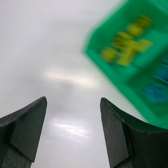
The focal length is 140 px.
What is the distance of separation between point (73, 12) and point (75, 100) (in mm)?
267

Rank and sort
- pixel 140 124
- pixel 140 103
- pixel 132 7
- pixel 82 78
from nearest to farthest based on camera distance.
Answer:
1. pixel 140 124
2. pixel 140 103
3. pixel 132 7
4. pixel 82 78

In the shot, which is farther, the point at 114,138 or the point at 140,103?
the point at 140,103

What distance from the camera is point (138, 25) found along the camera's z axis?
1.117ft

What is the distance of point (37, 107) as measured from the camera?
0.386 ft

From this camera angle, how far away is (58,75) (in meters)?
0.404

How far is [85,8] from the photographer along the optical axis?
0.407m

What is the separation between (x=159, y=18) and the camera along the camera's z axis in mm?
299

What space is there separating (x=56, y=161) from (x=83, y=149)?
0.281ft

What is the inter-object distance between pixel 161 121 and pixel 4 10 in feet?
2.013

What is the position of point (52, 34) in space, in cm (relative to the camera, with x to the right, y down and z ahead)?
(-9.7, -15.6, 42.7)

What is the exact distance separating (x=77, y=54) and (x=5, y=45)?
28.0 cm

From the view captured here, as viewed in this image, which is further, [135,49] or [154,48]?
[135,49]

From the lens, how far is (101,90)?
36.6 centimetres

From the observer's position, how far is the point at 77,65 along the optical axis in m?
0.391

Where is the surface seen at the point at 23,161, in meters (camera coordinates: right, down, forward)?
(-0.040, 0.051, 0.089)

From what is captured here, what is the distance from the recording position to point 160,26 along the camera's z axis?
1.040 feet
